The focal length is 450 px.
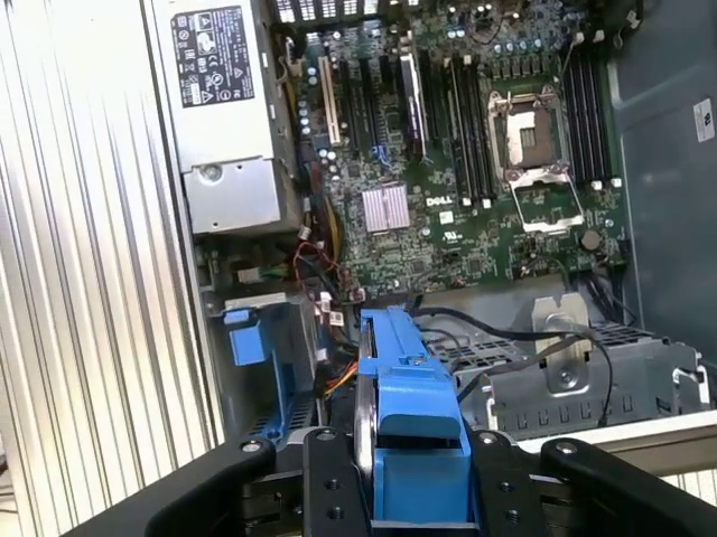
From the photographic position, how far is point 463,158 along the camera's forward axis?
452 millimetres

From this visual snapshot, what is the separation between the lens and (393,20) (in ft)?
1.470

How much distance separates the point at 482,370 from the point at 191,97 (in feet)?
0.980

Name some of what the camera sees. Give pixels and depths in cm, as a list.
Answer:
- disk (410, 431): 10.2 cm

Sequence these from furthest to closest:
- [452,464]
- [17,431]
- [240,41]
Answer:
[17,431], [240,41], [452,464]

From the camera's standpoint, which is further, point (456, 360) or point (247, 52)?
point (456, 360)

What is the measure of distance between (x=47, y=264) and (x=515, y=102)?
532mm

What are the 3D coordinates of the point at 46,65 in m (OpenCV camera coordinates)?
(-0.331, -0.223, 0.467)

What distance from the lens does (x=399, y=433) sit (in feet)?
0.336

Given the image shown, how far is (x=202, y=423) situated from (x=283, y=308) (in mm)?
236

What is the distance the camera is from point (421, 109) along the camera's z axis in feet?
1.260

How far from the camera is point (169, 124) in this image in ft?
0.999

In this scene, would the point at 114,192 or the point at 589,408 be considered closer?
the point at 589,408

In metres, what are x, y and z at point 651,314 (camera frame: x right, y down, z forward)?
(0.300, 0.041, 0.448)

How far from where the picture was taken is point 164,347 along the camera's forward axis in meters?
0.486

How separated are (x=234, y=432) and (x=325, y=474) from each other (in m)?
0.284

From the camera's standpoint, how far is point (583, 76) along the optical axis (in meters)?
0.454

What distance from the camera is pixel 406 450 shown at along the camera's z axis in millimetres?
103
